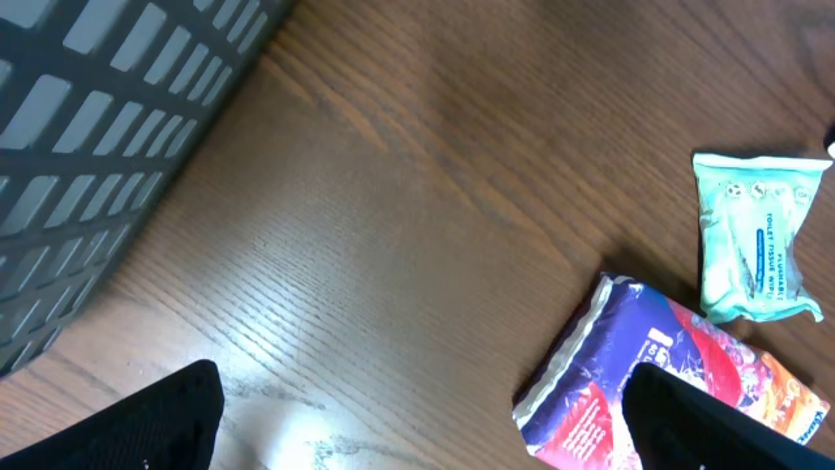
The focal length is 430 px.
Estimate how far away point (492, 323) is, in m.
0.316
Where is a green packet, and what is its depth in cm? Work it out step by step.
Position in the image: (758, 189)
Edge pixels: (754, 320), (762, 157)
Apparent size = √((762 − 754)² + (320 − 157)²) = 163 px
True size ≈ 11.9 cm
Depth = focal length × true size / apparent size = 430 × 11.9 / 163 = 31.4 cm
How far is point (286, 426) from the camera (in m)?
0.311
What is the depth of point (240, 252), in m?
0.296
